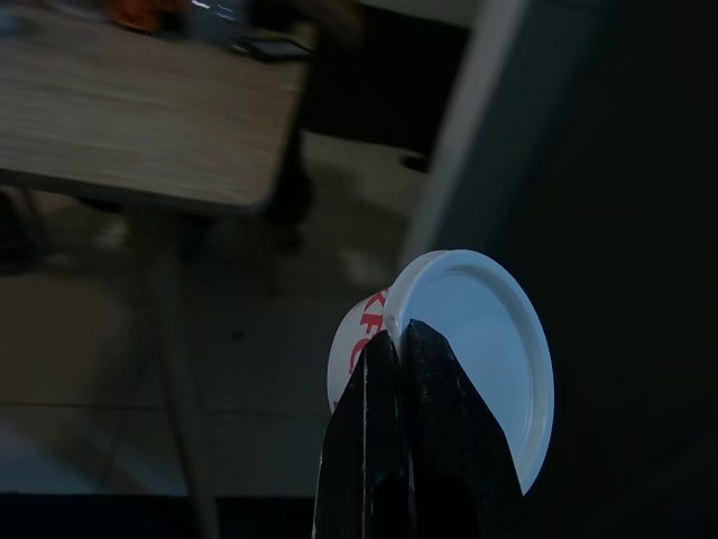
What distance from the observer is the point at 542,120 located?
82.6 centimetres

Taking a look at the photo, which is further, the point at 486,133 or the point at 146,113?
the point at 486,133

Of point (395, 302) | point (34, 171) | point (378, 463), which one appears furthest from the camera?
point (34, 171)

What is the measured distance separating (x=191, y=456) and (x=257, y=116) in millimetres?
481

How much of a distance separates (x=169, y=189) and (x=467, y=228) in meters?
0.70

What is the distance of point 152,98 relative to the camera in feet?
1.44

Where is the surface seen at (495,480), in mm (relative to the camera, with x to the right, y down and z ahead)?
(19, 30, 65)

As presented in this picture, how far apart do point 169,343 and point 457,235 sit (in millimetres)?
603

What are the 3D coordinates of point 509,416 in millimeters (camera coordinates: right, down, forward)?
(47, 46, 141)

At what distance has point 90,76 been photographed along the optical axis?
17.60 inches

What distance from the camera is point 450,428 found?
7.1 centimetres

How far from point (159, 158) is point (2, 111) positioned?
5.23 inches

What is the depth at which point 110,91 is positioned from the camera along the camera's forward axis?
0.43m

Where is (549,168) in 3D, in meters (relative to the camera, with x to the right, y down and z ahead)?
(0.344, -0.178, 0.821)

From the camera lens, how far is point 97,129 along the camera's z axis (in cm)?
37.2

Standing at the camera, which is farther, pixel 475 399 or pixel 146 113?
pixel 146 113

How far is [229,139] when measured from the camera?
1.325ft

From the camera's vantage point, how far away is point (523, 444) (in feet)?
0.46

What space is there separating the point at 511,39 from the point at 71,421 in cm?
108.9

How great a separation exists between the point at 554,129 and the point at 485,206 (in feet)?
0.60

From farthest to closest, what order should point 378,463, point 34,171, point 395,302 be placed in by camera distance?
point 34,171 → point 395,302 → point 378,463

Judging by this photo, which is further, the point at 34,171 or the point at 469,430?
the point at 34,171

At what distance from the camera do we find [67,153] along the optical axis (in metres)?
0.34
